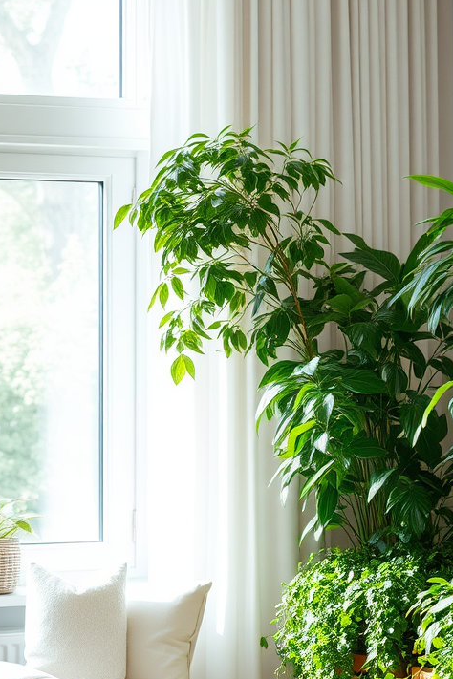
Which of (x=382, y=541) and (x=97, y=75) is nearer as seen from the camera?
(x=382, y=541)

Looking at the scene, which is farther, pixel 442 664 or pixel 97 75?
pixel 97 75

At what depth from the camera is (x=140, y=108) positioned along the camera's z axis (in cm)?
467

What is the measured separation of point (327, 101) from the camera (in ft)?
15.1

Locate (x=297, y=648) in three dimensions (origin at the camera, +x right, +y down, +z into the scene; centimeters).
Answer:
(21, 90, 398)

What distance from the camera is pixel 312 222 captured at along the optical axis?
438 cm

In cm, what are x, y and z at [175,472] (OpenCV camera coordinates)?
(-16, 42, 440)

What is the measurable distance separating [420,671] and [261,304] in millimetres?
1298

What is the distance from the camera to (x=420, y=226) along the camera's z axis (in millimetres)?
4711

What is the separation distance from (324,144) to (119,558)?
152 cm

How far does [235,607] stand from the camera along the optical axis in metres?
4.34

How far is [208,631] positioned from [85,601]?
0.53m

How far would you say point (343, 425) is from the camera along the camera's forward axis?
3949 millimetres

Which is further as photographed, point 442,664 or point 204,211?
point 204,211

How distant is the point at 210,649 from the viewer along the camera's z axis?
14.3ft

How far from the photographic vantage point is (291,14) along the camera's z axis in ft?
15.1

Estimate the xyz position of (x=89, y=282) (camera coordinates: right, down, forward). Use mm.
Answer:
(-461, -191, 4677)

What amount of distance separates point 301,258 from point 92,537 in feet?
3.95

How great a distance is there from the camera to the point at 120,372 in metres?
4.64

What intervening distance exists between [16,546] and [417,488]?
1322 mm

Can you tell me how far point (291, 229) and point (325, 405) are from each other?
816mm
